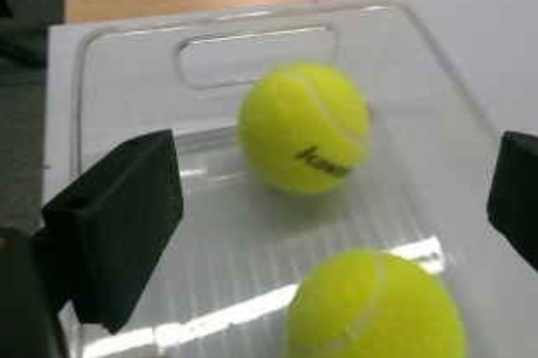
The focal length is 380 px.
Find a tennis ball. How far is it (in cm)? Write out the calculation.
Location: (301, 120)
Edges: (303, 63), (303, 192)
Size in pixels = 192 - 63 = 129 px
Actual size ≈ 6.2 cm
Distance from the camera = focal length * actual size / size in pixels = 380 * 6.2 / 129 = 18.3 cm
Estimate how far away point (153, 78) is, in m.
0.204
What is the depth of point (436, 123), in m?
0.256
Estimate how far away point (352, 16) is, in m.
0.196
